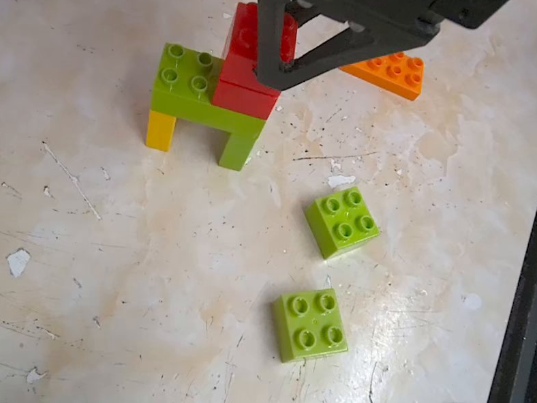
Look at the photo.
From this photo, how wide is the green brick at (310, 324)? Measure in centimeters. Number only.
3.5
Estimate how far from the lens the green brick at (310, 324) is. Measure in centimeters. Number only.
24.3
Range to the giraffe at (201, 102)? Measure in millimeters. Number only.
243
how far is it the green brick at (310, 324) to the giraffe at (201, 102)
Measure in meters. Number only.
0.125
